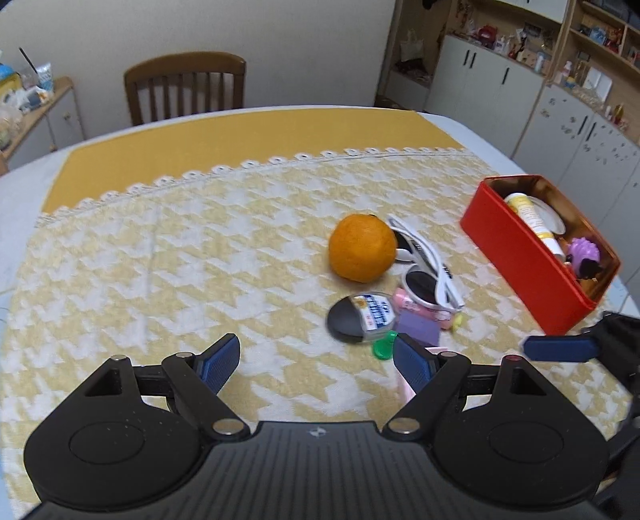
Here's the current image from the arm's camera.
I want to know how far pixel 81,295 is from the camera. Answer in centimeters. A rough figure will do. Looks like 20 centimeters.
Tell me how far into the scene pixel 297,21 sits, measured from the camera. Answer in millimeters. That's 845 millimeters.
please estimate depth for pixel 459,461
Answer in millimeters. Approximately 43 millimeters.
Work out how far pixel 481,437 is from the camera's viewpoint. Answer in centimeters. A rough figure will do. 5 centimeters from the camera.
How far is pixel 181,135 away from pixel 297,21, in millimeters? roughly 875 millimeters
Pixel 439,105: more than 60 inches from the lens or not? yep
